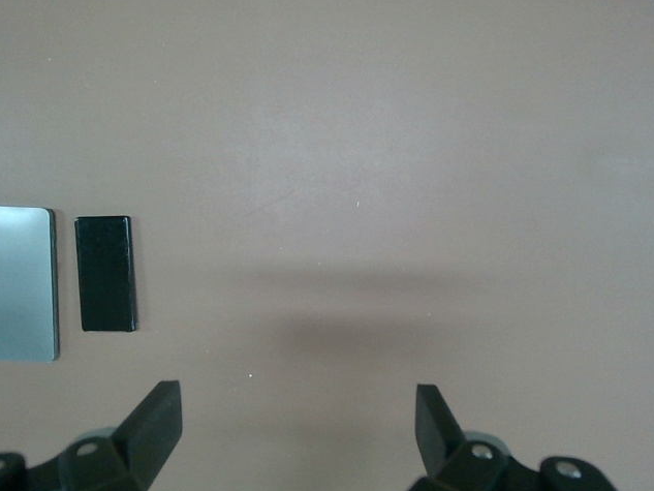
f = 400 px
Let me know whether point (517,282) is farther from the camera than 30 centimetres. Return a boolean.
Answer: True
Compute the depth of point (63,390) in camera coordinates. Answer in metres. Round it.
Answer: 0.56
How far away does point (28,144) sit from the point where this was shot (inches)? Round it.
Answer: 21
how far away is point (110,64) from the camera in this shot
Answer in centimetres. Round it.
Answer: 51
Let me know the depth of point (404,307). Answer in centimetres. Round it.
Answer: 54
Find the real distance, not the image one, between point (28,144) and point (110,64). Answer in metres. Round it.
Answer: 0.15
